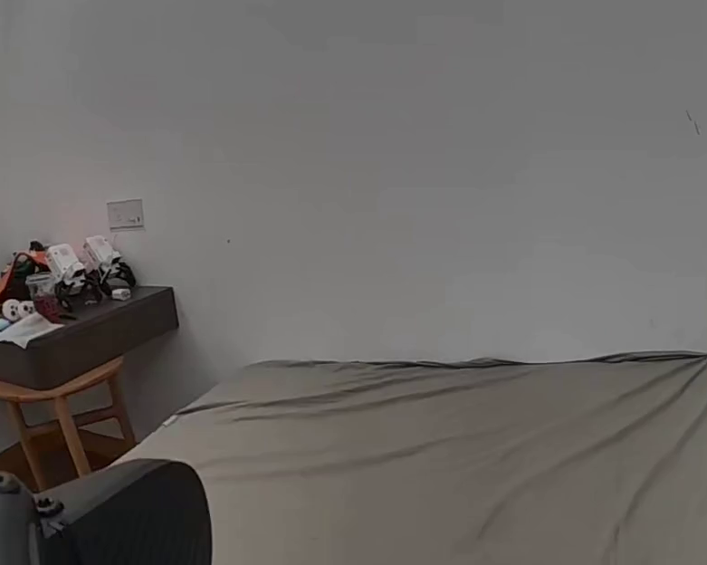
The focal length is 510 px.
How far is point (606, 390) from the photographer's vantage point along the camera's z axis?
1.097 meters

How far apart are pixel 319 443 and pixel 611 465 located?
1.943 ft

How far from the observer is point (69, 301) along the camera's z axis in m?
1.468

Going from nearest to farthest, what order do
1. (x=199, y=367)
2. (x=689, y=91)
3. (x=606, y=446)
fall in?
(x=606, y=446) < (x=689, y=91) < (x=199, y=367)

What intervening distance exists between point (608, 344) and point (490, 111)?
2.331ft

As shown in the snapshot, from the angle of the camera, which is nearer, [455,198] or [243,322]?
[455,198]

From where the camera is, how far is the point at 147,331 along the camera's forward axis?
1590 millimetres

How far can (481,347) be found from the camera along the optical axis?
1.395 m

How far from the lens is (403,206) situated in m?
1.376

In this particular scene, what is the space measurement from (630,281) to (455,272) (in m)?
0.473

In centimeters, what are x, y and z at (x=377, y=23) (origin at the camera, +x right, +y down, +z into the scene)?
(3.5, -69.5, 128.7)

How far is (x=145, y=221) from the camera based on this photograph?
169.4 centimetres

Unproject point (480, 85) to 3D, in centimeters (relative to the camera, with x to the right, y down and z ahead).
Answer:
(31.2, -50.9, 123.2)

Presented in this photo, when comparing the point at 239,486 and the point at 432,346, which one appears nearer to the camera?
the point at 239,486

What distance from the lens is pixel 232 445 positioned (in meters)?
1.109

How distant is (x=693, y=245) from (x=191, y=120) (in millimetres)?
1522

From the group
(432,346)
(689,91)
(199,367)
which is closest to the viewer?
(689,91)

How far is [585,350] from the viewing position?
4.259ft

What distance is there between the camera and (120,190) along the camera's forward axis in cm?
170.7

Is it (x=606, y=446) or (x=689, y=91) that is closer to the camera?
(x=606, y=446)

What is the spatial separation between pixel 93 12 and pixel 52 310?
1063 millimetres

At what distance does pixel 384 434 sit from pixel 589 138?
875mm

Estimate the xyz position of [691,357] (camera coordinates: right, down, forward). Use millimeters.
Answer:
(887, 228, 1168)
